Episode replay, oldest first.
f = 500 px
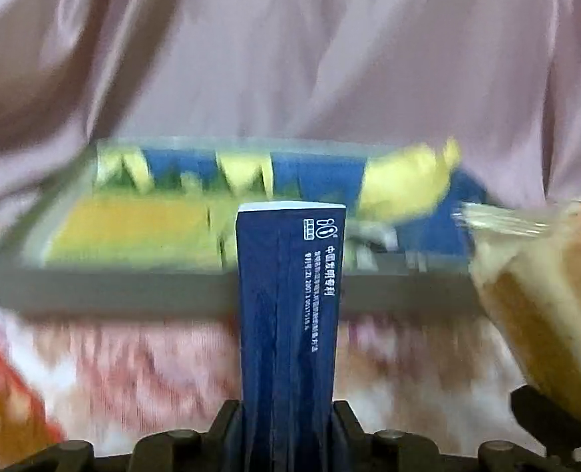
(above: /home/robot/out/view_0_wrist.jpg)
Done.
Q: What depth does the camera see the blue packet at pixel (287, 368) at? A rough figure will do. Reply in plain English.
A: Along the camera's viewing axis, the blue packet at pixel (287, 368) is 15 centimeters out.
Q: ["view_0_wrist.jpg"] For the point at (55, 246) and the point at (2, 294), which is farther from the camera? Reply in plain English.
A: As for the point at (55, 246) and the point at (2, 294), the farther away is the point at (55, 246).
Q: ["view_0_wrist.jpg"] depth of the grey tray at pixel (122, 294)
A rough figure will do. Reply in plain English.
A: The range from the camera to the grey tray at pixel (122, 294) is 25 centimeters.
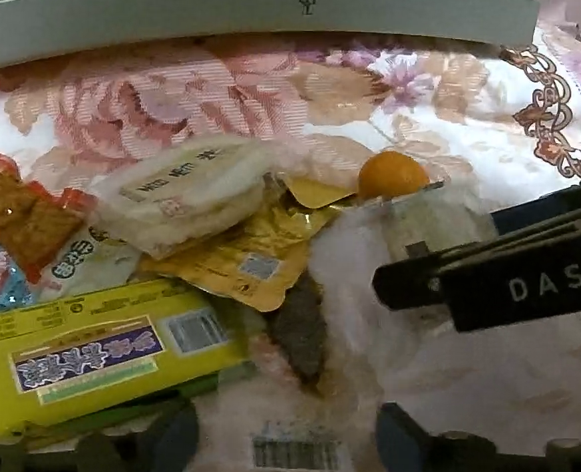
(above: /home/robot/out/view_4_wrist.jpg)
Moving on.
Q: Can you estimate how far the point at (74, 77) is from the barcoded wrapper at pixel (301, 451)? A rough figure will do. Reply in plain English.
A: Taking depth into account, the barcoded wrapper at pixel (301, 451) and the point at (74, 77) are 23 centimeters apart.
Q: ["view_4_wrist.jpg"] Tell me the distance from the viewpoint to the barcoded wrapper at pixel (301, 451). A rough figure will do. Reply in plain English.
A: The camera sees the barcoded wrapper at pixel (301, 451) at a depth of 14 centimeters.
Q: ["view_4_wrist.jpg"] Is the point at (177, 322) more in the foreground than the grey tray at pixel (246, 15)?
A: Yes.
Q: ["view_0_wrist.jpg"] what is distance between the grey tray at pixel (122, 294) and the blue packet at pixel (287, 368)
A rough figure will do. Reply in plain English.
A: The segment joining the grey tray at pixel (122, 294) and the blue packet at pixel (287, 368) has a length of 13 centimeters.
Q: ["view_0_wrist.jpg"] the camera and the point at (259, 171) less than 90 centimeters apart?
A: Yes.
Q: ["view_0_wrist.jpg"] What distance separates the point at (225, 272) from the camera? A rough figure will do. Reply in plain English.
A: The point at (225, 272) sits 25 centimeters from the camera.
